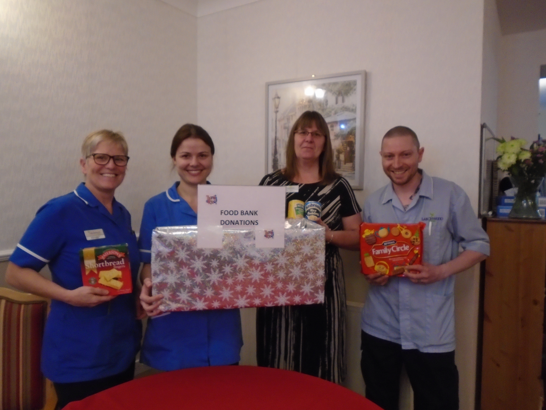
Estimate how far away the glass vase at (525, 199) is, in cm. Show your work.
Edges: (525, 176), (525, 219)
Actual size ≈ 24.0 cm
Apparent size = 219 − 176 = 43 px
Focal length ≈ 380 px
Distance from the camera = focal length × actual size / apparent size = 380 × 24.0 / 43 = 212.1 cm
